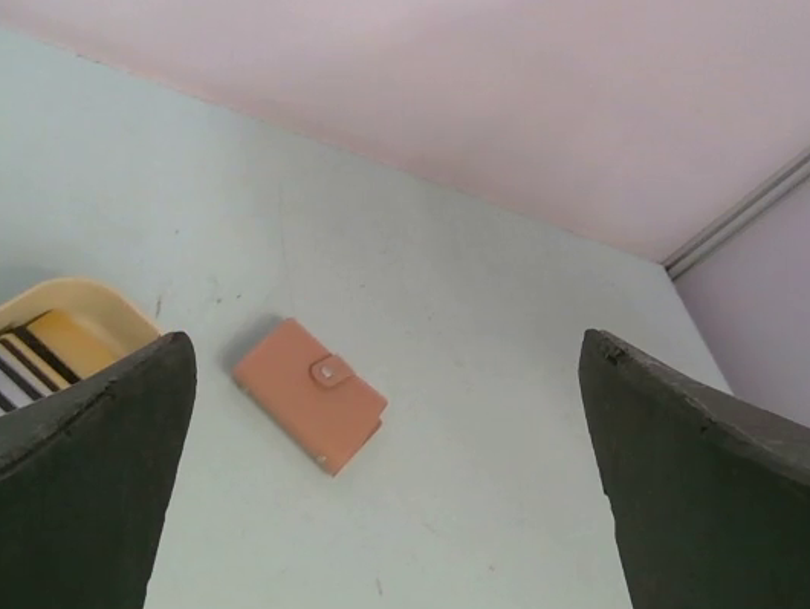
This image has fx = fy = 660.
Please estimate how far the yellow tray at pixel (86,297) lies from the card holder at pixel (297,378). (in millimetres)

Approximately 152 millimetres

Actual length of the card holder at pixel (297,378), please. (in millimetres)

Approximately 104 millimetres

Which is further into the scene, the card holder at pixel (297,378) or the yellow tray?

The card holder

